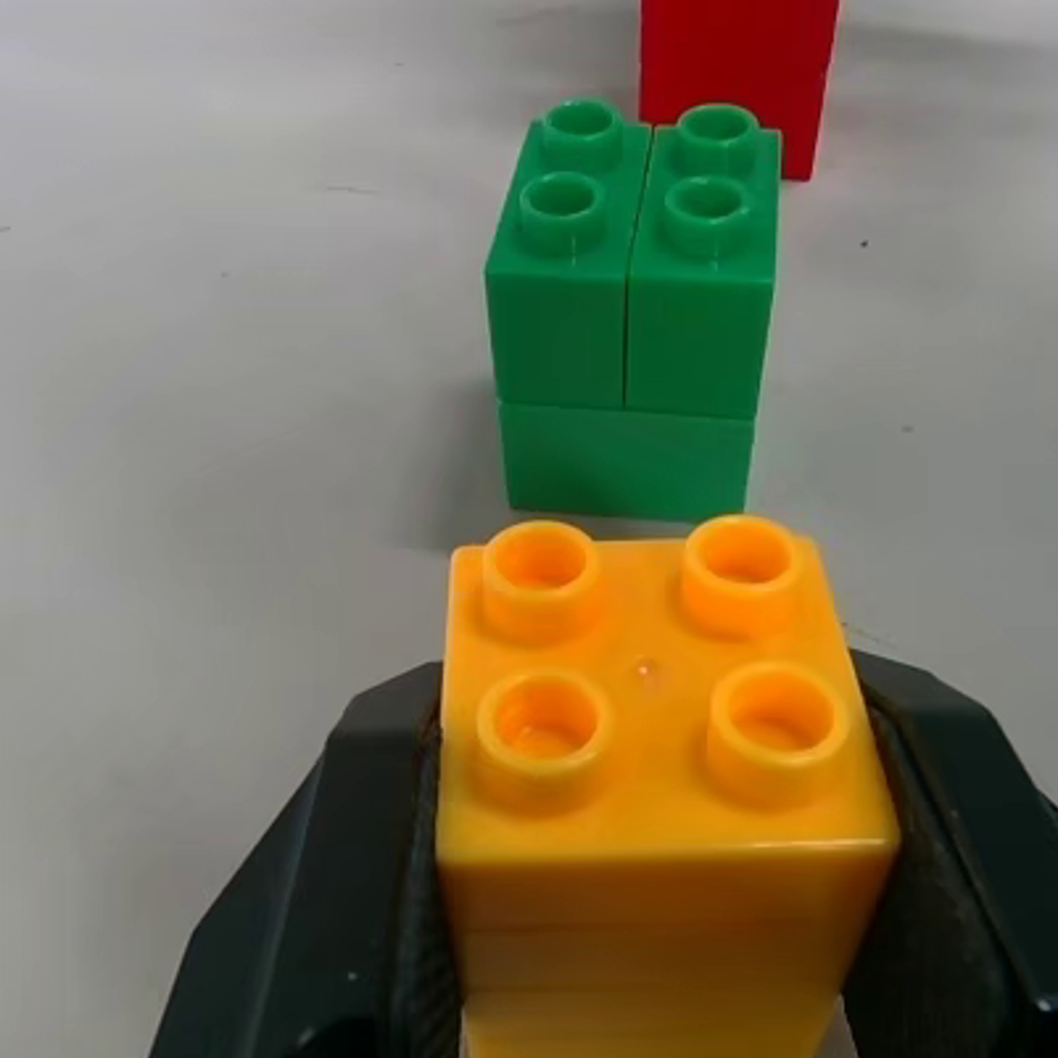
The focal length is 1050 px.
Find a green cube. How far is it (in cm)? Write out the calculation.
Pixel: (558, 257)
Edges: (493, 245), (630, 258)
Size in pixels = √((630 − 493)² + (258 − 245)²) = 138 px
Actual size ≈ 1.4 cm
Distance = focal length × actual size / size in pixels = 1050 × 1.4 / 138 = 10.7 cm
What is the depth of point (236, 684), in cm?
11.1
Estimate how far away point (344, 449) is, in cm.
13.5
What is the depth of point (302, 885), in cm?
6.3
